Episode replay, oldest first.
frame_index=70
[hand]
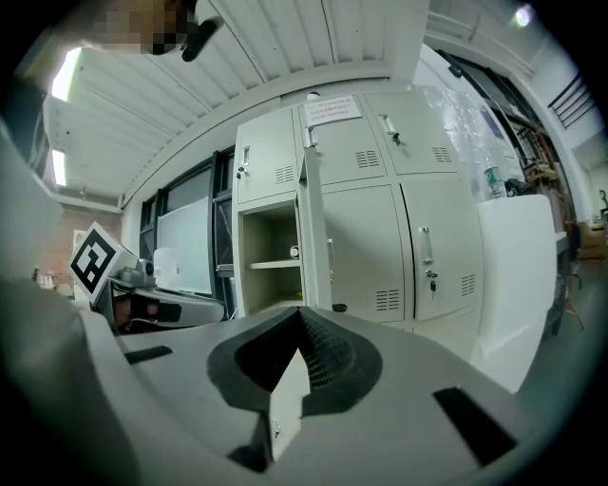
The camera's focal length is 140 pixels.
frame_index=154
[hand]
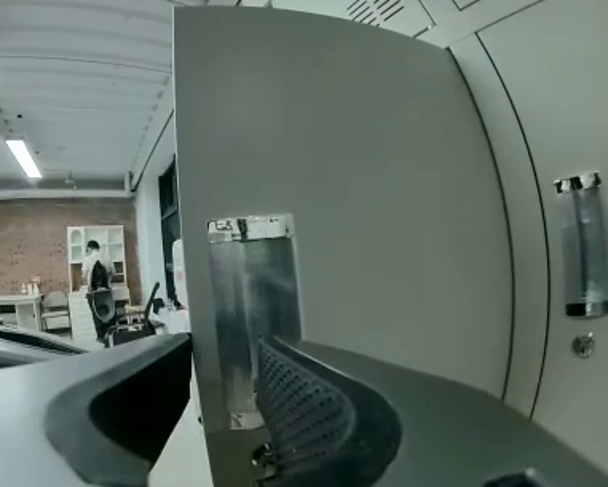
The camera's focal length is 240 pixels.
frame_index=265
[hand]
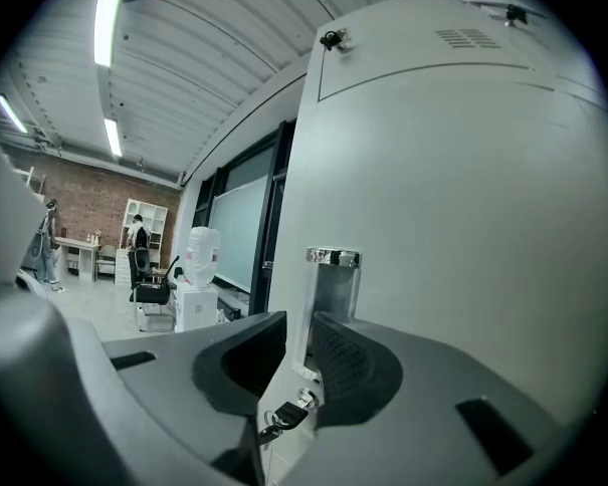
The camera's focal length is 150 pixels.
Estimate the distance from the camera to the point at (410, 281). 7.8cm
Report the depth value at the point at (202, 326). 100.0cm
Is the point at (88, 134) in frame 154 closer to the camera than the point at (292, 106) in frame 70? No
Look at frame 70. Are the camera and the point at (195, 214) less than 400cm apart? Yes
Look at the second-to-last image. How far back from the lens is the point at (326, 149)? 12.3cm
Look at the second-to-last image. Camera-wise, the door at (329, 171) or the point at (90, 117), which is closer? The door at (329, 171)
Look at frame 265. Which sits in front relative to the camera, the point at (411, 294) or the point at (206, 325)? The point at (411, 294)
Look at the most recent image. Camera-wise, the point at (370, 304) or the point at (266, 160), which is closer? The point at (370, 304)
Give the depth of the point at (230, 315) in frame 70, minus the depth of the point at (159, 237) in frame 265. -138.5cm
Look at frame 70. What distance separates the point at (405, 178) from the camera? 38.0cm
